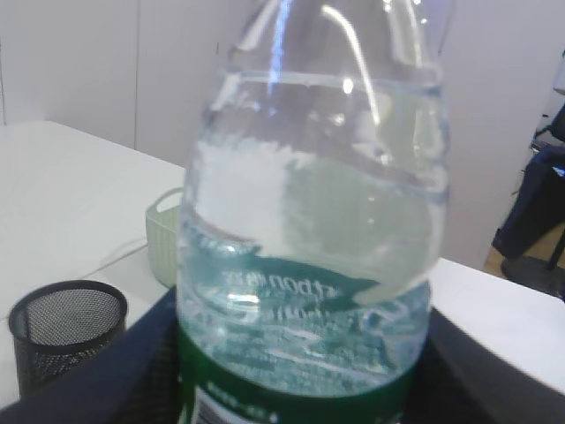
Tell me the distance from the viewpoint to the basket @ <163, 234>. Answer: About 50 centimeters from the camera.
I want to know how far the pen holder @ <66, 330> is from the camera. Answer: Close to 36 centimeters.
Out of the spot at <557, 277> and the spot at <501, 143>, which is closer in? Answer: Looks like the spot at <501, 143>.
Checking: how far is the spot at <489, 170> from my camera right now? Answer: Its depth is about 155 centimeters.
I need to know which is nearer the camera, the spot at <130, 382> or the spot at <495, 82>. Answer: The spot at <130, 382> is closest.
